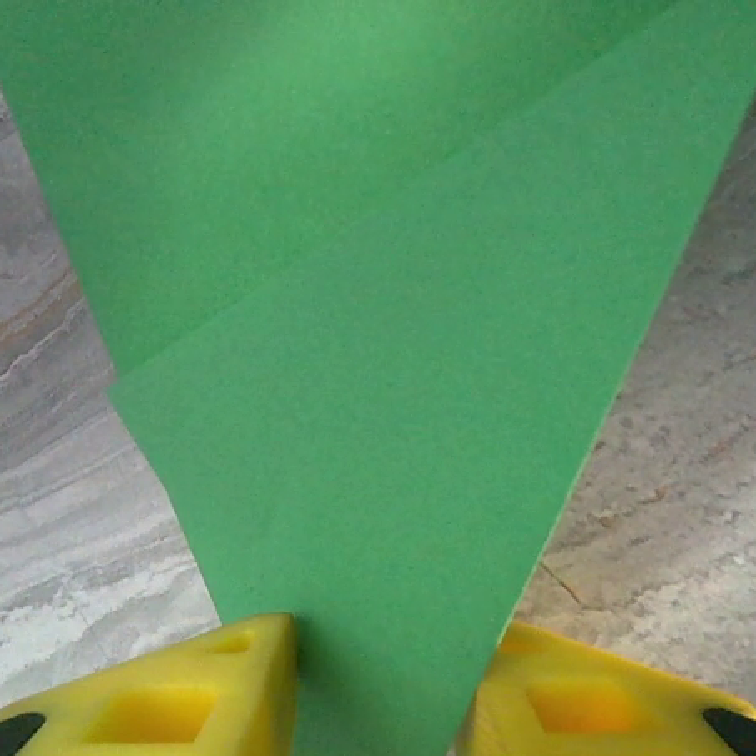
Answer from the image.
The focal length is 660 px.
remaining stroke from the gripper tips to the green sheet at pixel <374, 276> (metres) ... 0.02
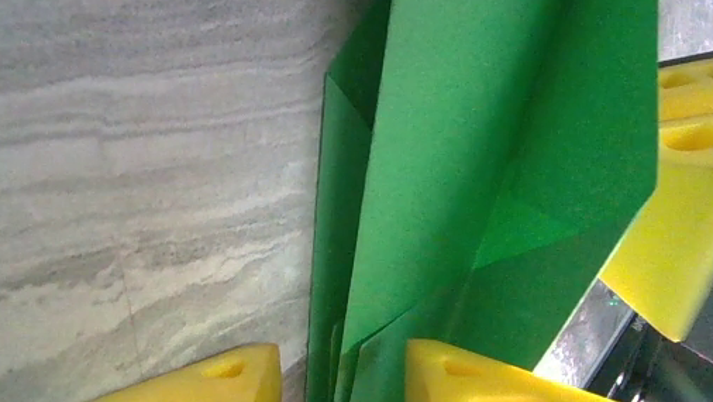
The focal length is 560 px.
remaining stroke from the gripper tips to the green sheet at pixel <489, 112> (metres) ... 0.02
